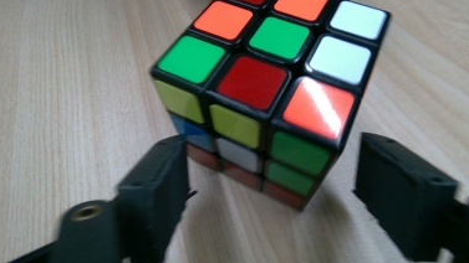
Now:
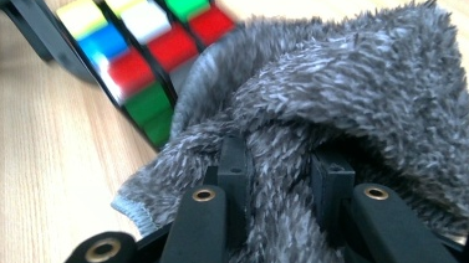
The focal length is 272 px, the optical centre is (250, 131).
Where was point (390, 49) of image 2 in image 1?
out of view
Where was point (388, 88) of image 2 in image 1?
out of view
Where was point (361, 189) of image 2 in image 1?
on the gripper
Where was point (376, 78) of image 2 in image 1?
out of view
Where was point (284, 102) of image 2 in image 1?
out of view
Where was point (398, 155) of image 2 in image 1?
out of view
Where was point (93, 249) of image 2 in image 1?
on the gripper
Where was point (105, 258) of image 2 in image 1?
on the gripper
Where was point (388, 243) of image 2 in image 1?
on the gripper
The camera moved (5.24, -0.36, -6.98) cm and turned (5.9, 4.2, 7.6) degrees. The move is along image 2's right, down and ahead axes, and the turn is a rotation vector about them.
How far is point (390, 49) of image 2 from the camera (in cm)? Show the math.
In image 1: out of view, so can't triangulate
Estimated depth ≈ 7.5 cm
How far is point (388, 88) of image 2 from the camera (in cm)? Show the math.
In image 1: out of view, so can't triangulate
Estimated depth ≈ 7.4 cm
